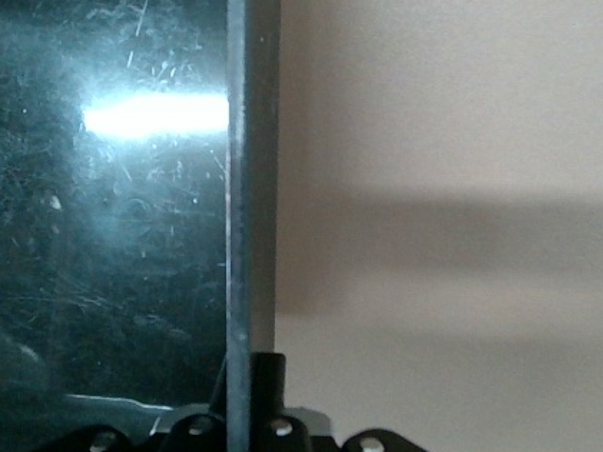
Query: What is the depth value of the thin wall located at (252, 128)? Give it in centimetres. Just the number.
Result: 11.1
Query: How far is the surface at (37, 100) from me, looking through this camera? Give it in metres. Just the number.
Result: 0.192
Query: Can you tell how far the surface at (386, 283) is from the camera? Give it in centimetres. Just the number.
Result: 24.0
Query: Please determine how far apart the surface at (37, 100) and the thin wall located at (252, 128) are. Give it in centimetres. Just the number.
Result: 11.9
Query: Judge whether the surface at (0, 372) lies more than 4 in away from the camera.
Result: yes
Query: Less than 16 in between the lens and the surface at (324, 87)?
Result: yes
